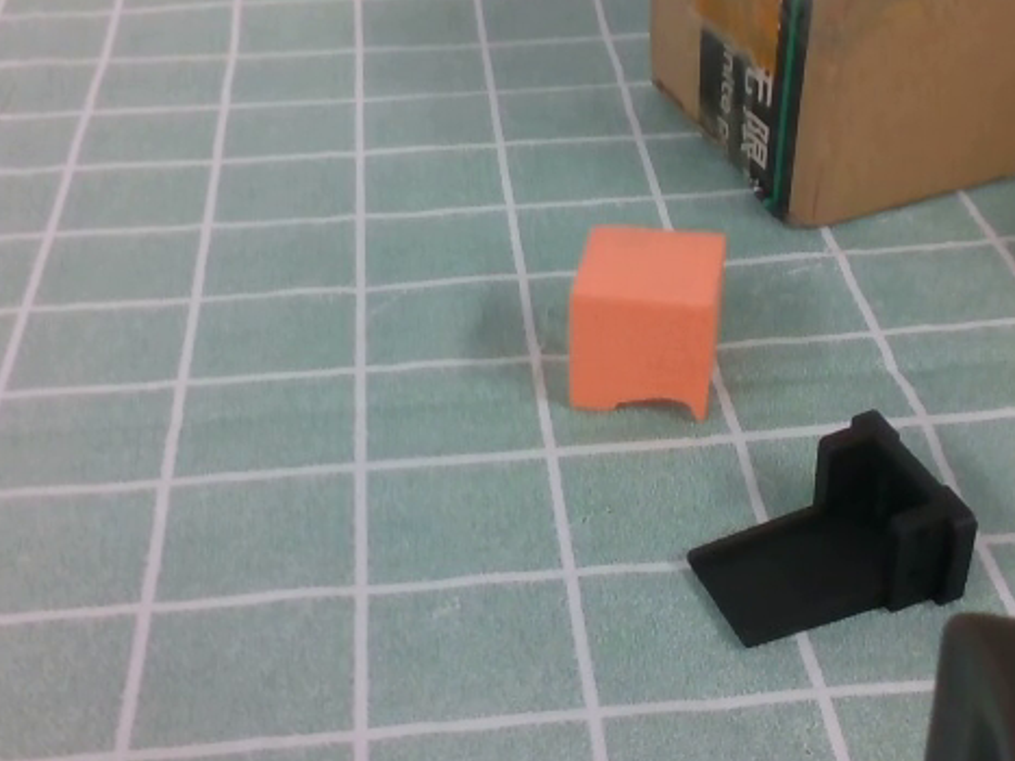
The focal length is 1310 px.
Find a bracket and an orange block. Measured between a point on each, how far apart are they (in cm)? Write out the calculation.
Bracket: pixel (840, 538), depth ≈ 30.5 cm
Orange block: pixel (644, 320), depth ≈ 32.7 cm
Offset across the image ≈ 6.8 cm
Depth offset = 32.7 - 30.5 = 2.2 cm
Straight-line distance = √(offset across the image² + depth offset²) = √(6.8² + 2.2²) = 7.1 cm
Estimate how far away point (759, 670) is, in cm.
28.3
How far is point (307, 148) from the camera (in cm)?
45.9
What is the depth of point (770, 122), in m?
0.402
